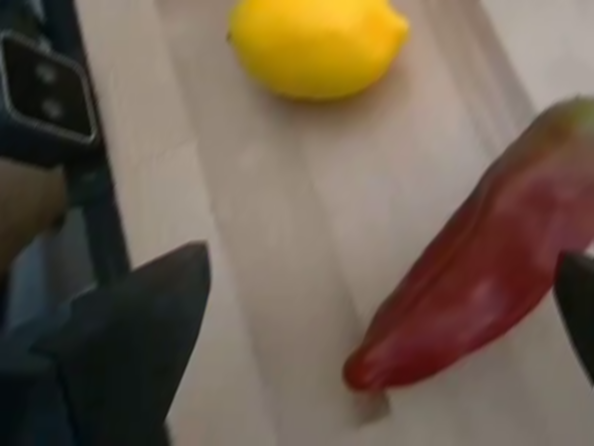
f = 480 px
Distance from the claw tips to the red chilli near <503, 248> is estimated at 5.6 centimeters.
